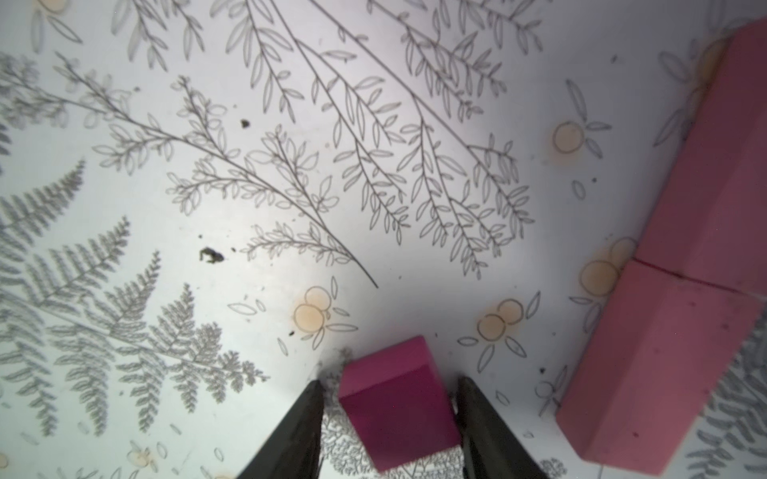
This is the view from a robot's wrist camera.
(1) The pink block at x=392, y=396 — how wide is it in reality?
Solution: 3.0 cm
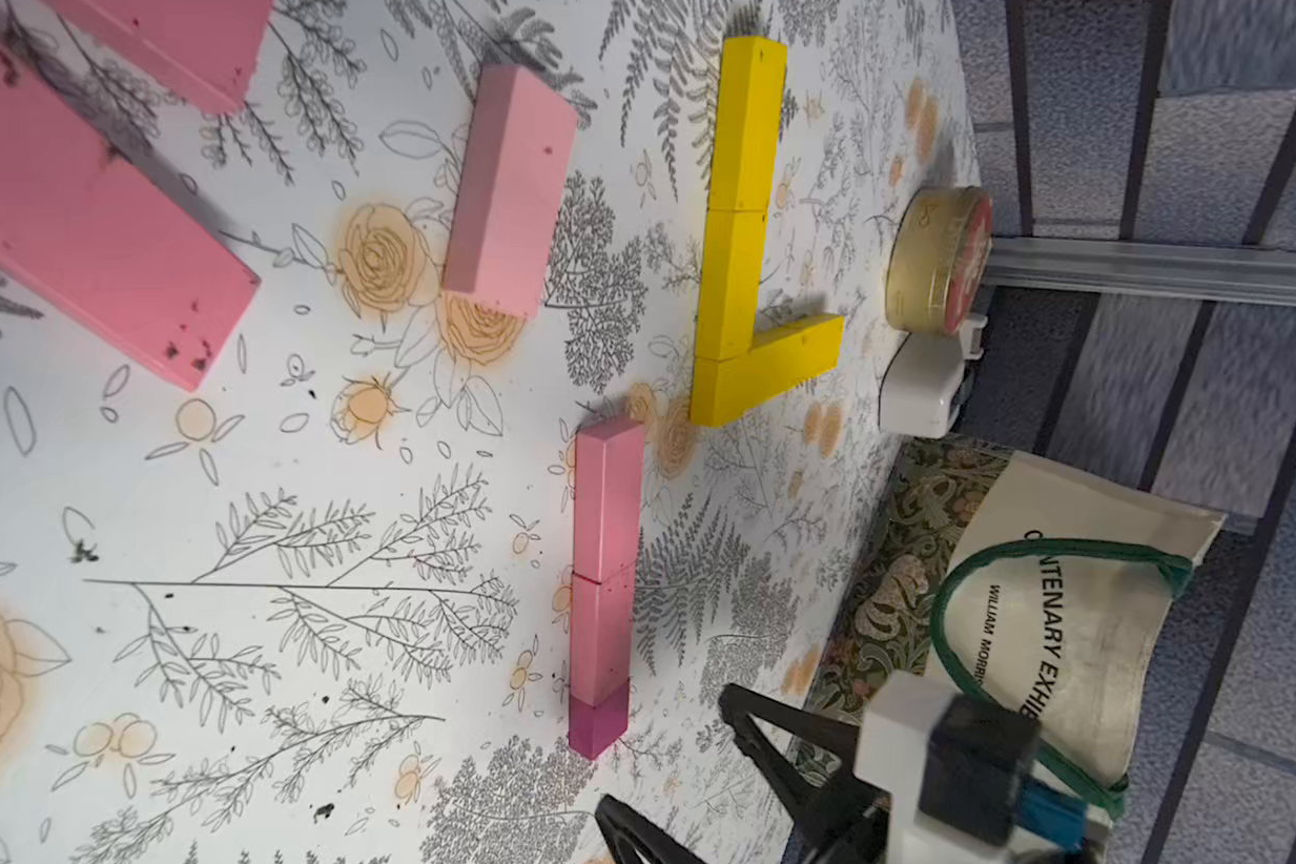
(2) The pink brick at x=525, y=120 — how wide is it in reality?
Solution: 3.2 cm
